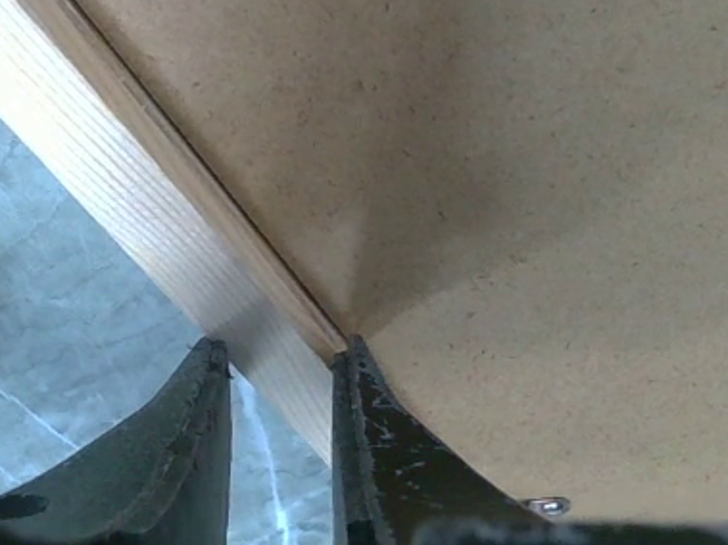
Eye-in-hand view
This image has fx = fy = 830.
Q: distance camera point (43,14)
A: Roughly 10.9 centimeters from the viewpoint.
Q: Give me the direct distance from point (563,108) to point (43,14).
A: Roughly 7.5 centimeters in a straight line.
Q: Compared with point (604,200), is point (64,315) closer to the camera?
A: nope
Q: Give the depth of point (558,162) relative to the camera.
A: 13.0 centimeters from the camera.
